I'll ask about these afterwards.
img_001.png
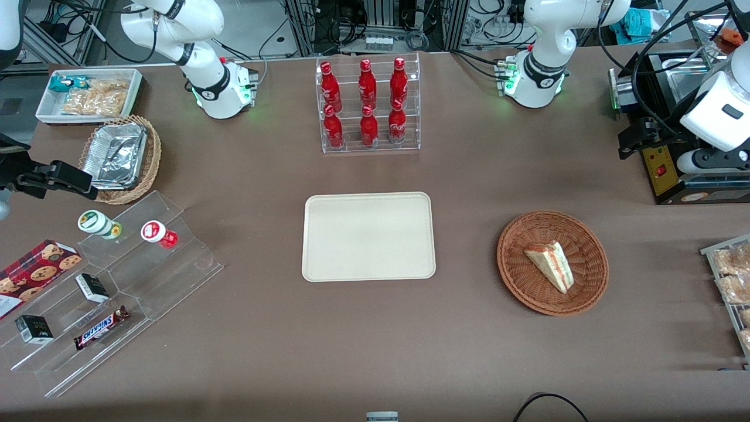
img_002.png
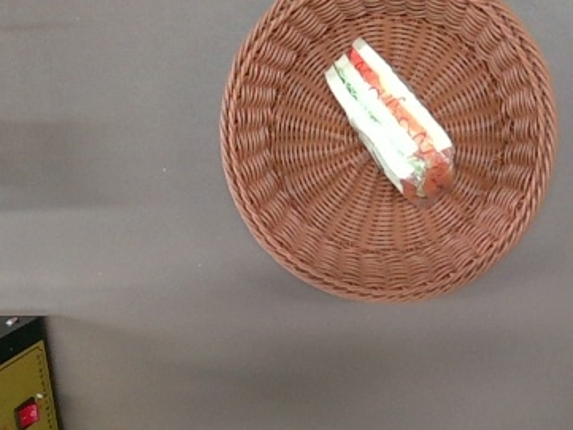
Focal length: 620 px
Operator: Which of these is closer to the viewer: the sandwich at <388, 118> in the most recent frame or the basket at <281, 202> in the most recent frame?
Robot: sandwich
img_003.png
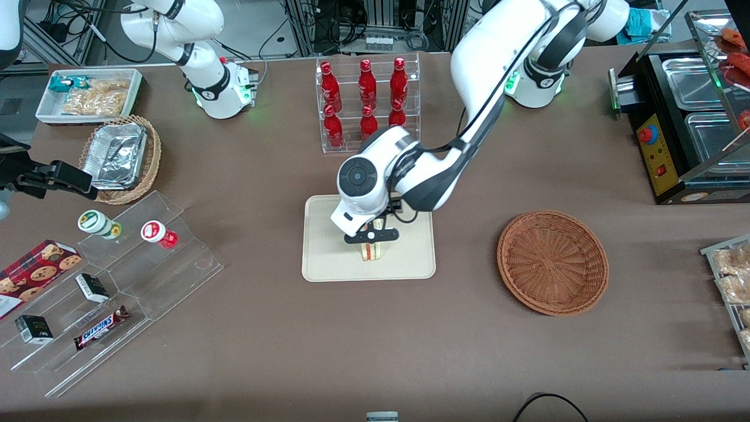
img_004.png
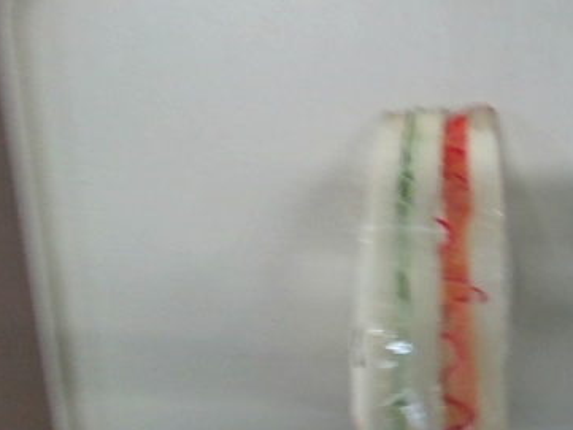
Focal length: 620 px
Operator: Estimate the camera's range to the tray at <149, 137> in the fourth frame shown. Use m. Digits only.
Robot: 0.284
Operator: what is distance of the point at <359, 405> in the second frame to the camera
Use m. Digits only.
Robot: 0.635
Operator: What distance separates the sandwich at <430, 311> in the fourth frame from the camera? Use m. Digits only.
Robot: 0.185
